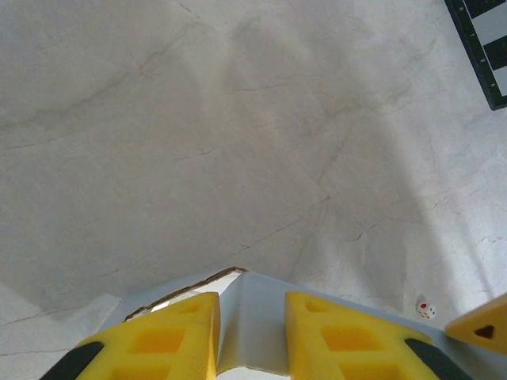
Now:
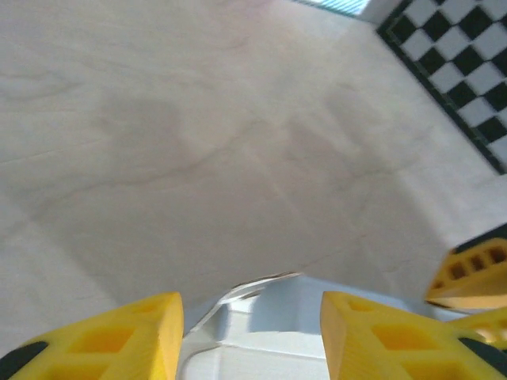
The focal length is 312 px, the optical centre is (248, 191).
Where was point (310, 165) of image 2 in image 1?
[270, 98]
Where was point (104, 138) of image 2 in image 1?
out of view
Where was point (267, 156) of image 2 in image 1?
[206, 85]
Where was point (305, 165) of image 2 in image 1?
[262, 99]
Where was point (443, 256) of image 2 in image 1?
[412, 216]
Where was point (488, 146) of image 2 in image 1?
[493, 72]
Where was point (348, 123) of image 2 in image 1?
[331, 31]
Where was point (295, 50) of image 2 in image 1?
out of view
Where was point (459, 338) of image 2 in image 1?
on the gripper
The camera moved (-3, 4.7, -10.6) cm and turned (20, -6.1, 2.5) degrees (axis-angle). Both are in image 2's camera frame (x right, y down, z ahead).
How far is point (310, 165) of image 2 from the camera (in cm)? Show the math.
Match in image 1: (270, 98)
Lens distortion: small
With the camera's turn undone = (270, 98) rotated by (-20, 6.1, -2.5) degrees = (301, 208)
Disparity in y = 208 - 165 = 43 px
Pixels from centre = 208 - 191 = 17 px
Depth = (focal length * move down - pixels from centre * move ahead) / disparity = (312 * 4.7 - 17 * (-10.6)) / 43 = (1466.4 - (-180.2)) / 43 = 1646.6 / 43 = 38.3 cm
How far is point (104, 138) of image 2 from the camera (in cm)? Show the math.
Match in image 1: out of view, so can't triangulate
Depth ~ 29.8 cm
